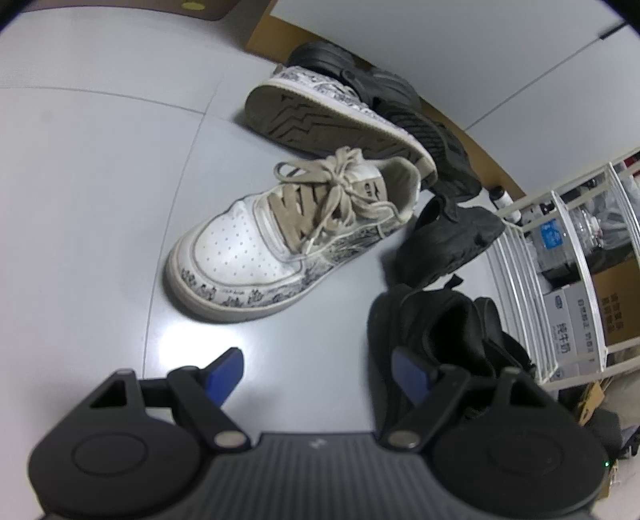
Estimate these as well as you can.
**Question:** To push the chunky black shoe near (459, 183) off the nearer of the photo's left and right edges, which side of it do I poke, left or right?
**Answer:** Left

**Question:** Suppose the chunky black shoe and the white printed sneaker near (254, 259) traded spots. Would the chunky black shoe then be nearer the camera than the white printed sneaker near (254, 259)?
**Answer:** Yes

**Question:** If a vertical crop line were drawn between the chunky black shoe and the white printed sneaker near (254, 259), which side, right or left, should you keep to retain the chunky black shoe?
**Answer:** Right

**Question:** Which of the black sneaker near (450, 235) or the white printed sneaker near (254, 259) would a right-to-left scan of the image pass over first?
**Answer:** The black sneaker

